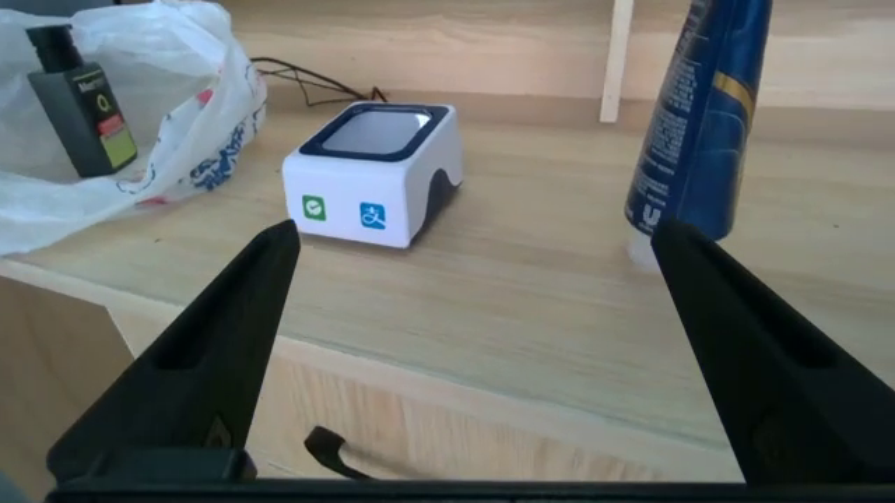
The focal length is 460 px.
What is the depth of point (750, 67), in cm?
19.2
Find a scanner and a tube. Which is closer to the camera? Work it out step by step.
Scanner: at (372, 171), depth: about 28.7 cm
Tube: at (695, 126), depth: about 20.9 cm
Depths: 20.9 < 28.7
Answer: tube
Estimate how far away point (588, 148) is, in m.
0.431
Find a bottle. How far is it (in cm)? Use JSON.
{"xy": [81, 104], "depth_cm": 43.4}
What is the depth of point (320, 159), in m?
0.302
